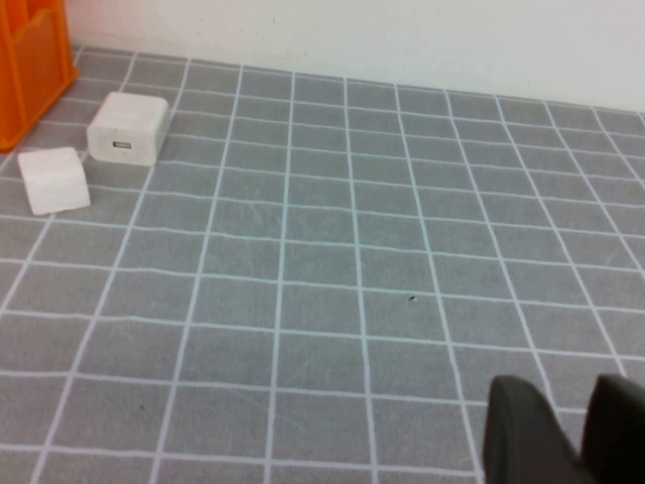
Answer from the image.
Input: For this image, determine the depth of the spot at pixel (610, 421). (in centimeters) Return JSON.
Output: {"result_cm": 10.8}
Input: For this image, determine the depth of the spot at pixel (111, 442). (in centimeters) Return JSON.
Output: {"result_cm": 29.0}
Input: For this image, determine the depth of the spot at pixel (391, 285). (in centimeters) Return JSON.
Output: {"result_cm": 39.6}
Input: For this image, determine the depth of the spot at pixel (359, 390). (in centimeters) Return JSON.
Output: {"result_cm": 33.2}
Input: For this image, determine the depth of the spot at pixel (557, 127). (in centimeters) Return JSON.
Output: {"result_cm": 59.1}
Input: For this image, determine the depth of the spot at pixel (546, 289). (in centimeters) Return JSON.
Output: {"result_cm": 41.2}
